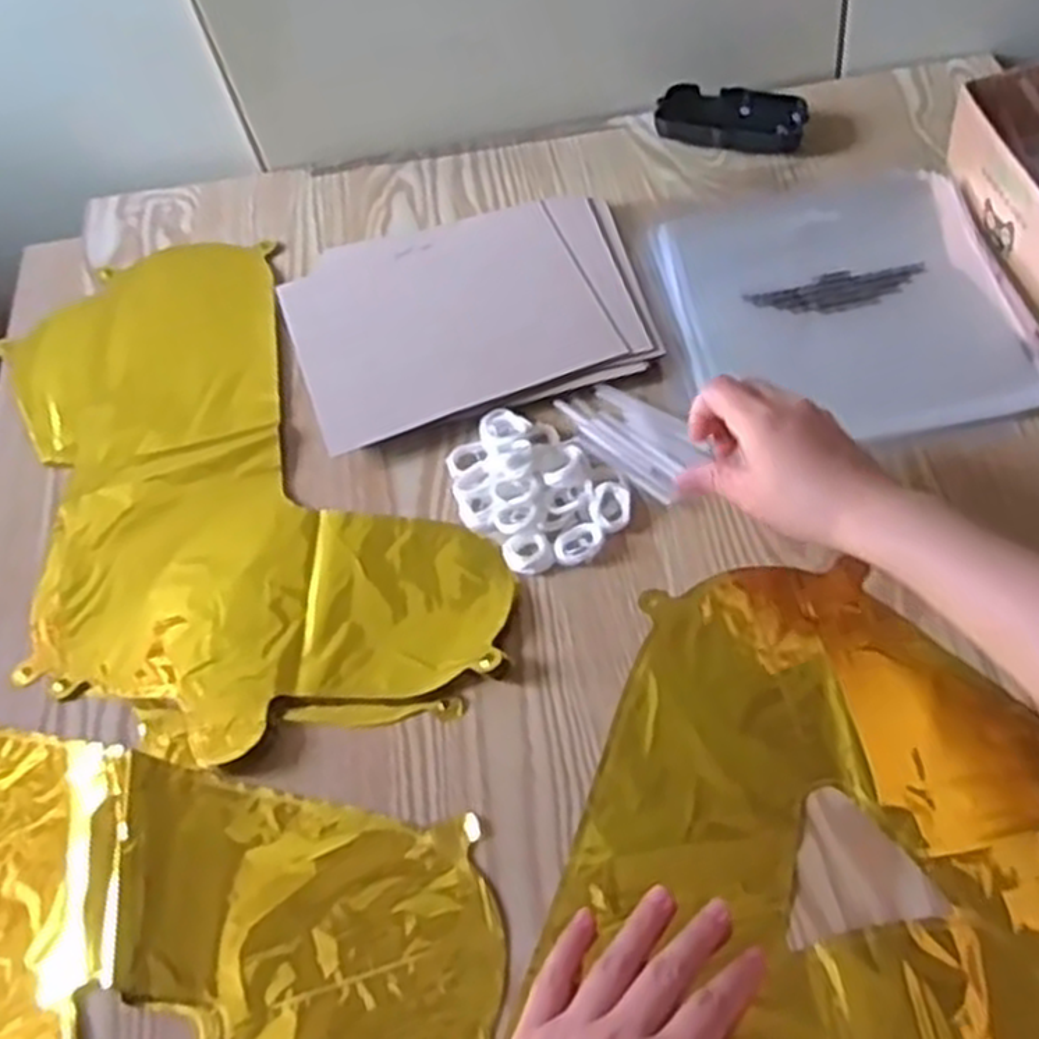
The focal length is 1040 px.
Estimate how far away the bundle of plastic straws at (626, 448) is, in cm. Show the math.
Edges: (555, 400), (678, 496)
True span ~ 9.3 cm
Apparent span = sqrt((678 - 555)**2 + (496 - 400)**2) = 156 px
Depth = focal length * true span / apparent span = 1040 * 9.3 / 156 = 62.0 cm
